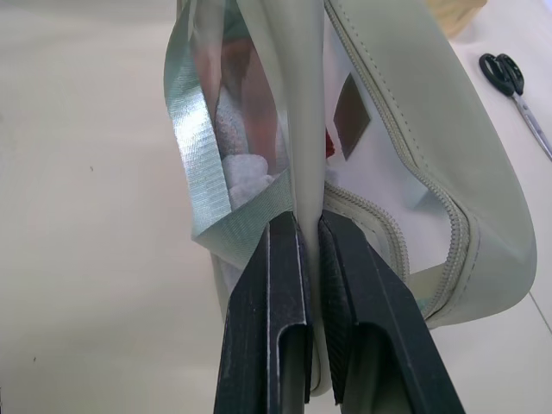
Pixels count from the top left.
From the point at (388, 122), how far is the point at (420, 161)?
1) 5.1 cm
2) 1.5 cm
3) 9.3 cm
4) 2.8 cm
2

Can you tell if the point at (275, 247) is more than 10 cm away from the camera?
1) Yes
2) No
2

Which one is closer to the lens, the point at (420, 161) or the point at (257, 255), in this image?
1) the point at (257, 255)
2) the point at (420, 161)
1

